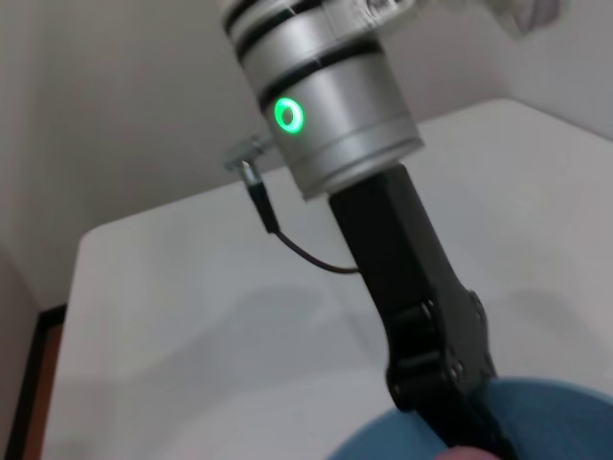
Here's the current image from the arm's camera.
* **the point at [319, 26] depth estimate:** 11 inches
